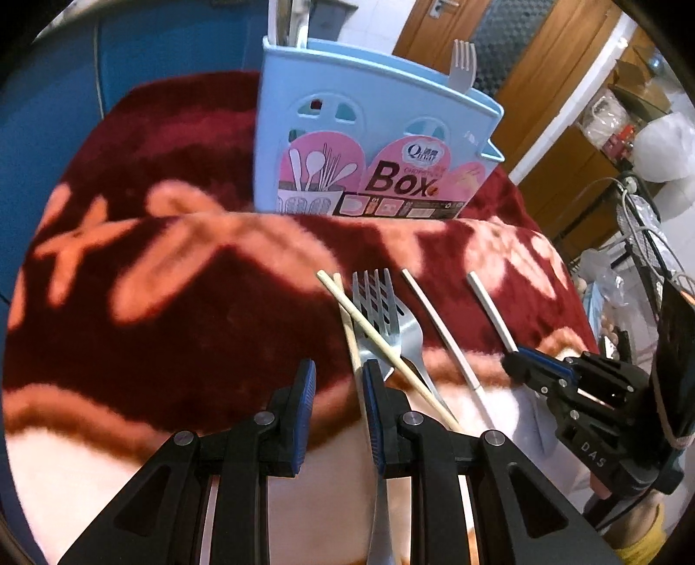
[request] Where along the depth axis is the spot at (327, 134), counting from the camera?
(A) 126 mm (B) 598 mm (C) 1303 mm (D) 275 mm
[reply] (A)
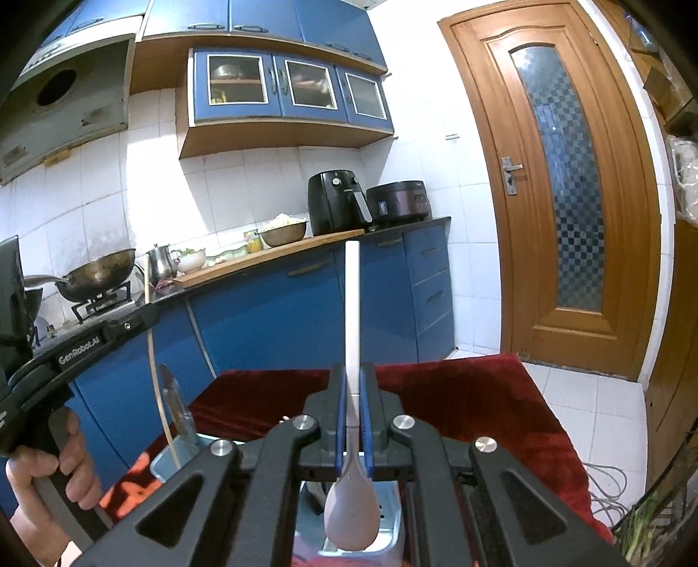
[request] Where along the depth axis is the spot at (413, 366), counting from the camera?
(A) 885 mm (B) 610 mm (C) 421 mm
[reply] (C)
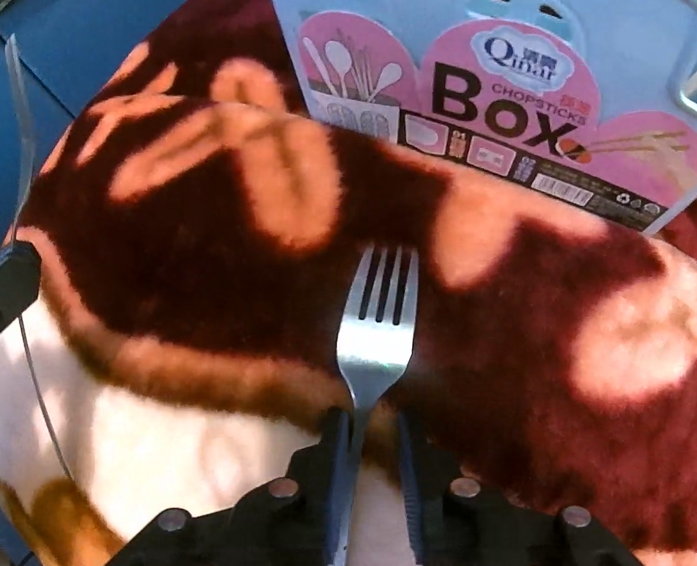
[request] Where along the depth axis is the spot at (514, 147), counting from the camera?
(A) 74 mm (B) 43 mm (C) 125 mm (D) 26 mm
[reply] (C)
